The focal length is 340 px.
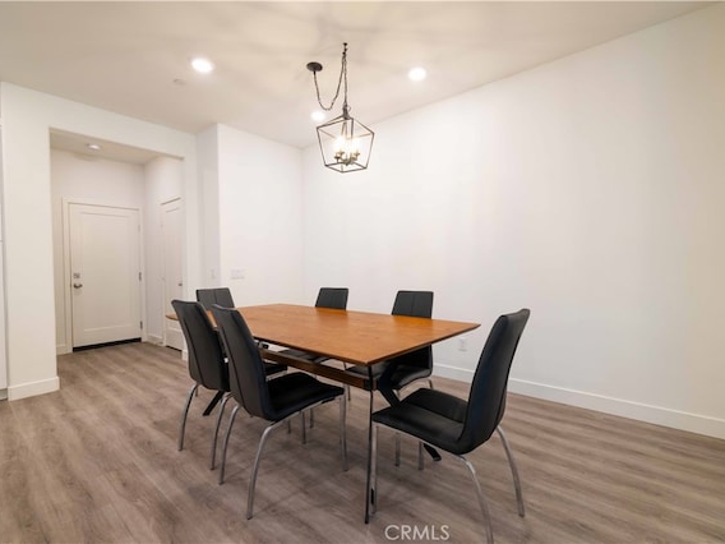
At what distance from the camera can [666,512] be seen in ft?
5.11

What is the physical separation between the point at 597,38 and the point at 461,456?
10.2 feet

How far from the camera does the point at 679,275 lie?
2.32m

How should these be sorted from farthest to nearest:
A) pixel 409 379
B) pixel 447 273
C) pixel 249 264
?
pixel 249 264
pixel 447 273
pixel 409 379

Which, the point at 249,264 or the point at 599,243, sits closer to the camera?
the point at 599,243

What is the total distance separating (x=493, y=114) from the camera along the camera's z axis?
3.12m

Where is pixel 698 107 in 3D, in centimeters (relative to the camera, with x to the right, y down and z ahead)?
(228, -111, 223)

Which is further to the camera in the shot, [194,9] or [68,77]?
[68,77]

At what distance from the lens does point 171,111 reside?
12.2 feet

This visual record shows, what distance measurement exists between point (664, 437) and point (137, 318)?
6.41 m

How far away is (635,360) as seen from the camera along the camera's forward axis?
2482mm

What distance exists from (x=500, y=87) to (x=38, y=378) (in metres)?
5.08

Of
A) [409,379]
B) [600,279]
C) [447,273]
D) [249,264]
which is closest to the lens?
[409,379]

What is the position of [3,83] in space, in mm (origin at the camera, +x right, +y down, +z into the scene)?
(-3203, -1682, 3090)

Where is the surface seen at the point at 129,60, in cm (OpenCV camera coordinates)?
(-190, -173, 281)

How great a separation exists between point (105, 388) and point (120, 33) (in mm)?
3050

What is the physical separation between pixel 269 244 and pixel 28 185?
91.7 inches

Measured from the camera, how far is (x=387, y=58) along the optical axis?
2.72 metres

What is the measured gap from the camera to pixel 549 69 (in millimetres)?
2817

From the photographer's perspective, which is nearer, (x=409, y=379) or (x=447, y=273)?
(x=409, y=379)

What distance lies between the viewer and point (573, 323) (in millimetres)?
2743

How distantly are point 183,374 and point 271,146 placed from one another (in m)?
3.02

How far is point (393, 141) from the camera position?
151 inches
